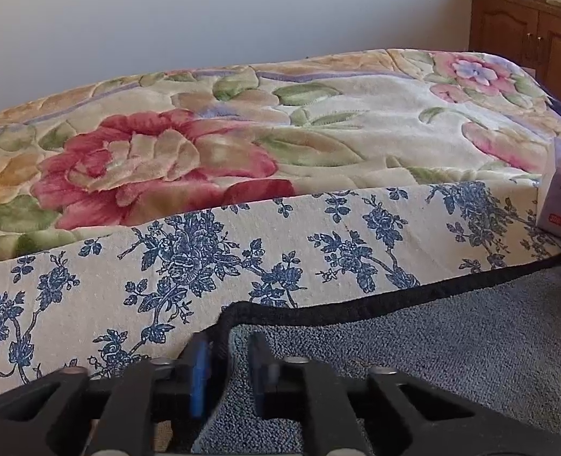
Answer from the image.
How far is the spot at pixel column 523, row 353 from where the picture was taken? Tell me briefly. About 0.173m from the camera.
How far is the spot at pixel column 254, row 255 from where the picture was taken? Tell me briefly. About 0.253m from the camera.
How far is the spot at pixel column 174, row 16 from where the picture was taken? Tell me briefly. About 1.200m from the camera.
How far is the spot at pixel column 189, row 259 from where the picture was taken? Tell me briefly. About 0.250m from the camera.
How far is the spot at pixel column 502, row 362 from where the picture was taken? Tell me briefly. About 0.171m from the camera.
